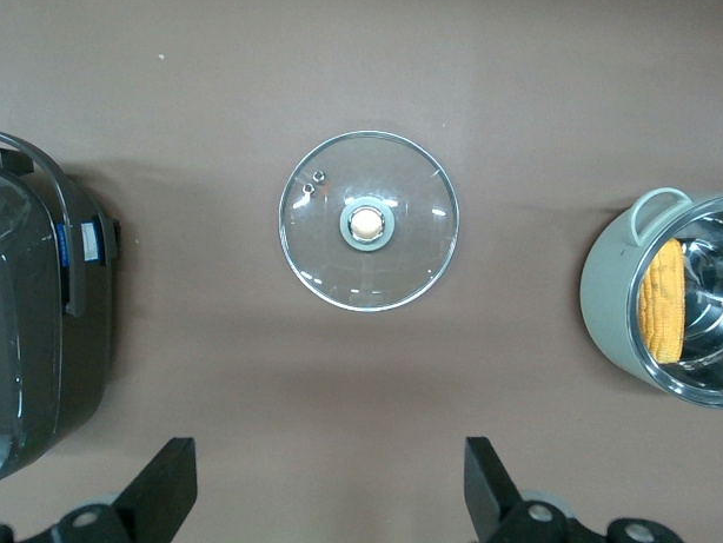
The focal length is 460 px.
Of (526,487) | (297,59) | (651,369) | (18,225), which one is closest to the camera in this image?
(18,225)

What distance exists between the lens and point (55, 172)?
484mm

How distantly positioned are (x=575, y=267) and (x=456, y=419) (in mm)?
267

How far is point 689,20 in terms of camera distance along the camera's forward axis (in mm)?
580

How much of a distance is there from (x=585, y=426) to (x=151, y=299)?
63.9cm

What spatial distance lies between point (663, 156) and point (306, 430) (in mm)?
612

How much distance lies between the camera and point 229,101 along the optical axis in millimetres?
599

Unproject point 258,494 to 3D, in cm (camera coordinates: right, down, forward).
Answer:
(-15.1, 32.7, 66.3)

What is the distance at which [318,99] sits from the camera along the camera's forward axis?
59.8 cm

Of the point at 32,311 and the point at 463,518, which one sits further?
the point at 463,518

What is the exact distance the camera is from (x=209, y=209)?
0.616m

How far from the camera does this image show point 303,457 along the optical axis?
2.151 ft

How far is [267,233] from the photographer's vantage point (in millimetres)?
619

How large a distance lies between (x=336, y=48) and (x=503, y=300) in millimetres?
401

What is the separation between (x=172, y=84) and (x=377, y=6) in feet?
0.935

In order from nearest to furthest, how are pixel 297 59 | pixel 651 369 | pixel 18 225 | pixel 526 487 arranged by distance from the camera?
pixel 18 225
pixel 651 369
pixel 297 59
pixel 526 487

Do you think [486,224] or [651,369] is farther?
[486,224]

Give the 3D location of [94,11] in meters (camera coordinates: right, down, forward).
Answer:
(-0.346, -0.337, 0.588)

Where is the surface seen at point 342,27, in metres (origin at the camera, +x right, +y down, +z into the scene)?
(-0.025, -0.314, 0.587)

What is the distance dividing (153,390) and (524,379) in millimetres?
526

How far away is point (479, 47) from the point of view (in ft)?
1.927

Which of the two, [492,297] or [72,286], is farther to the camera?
[492,297]

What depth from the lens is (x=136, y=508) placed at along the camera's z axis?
11.3 cm
